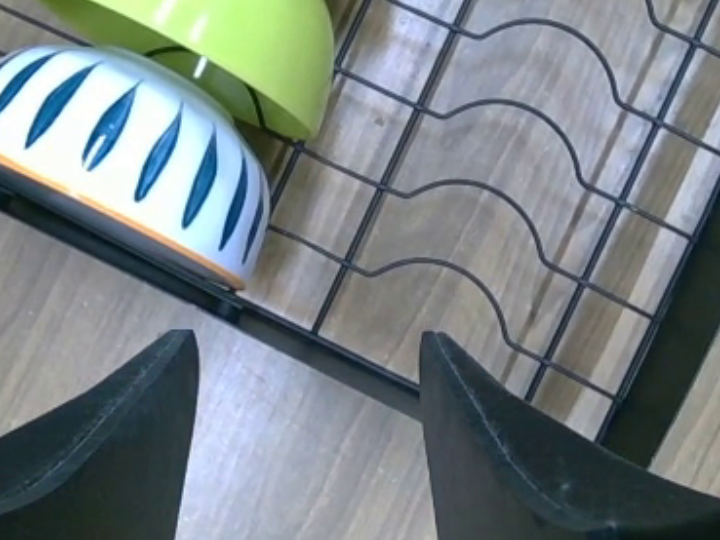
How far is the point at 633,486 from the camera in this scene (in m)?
0.077

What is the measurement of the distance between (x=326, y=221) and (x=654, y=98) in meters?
0.151

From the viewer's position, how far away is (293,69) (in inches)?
9.38

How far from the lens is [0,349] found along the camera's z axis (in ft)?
1.098

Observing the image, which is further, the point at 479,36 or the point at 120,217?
the point at 479,36

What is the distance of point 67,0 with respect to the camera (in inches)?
9.50

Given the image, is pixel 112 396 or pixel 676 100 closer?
pixel 112 396

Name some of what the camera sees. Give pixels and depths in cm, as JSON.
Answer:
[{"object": "white ribbed bowl", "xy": [110, 156], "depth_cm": 20.9}]

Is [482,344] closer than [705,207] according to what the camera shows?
No

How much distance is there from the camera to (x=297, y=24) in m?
0.237

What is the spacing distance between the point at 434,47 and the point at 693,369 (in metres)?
0.167

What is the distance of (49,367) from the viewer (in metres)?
0.335

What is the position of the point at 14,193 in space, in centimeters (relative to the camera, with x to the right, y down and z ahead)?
(-12.2, -2.7, 26.4)

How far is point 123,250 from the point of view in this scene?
0.263 m

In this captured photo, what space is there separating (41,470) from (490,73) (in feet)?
0.934

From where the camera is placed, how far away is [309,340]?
299 millimetres

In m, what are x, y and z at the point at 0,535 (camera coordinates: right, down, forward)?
(-0.030, 0.022, 0.064)

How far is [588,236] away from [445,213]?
0.062 meters
